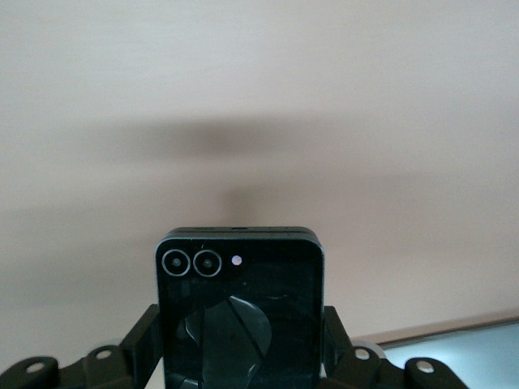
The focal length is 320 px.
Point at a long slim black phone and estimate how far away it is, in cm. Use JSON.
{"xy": [240, 288], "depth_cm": 13.3}
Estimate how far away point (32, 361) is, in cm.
10.3
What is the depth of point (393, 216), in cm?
31.5
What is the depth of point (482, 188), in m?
0.32
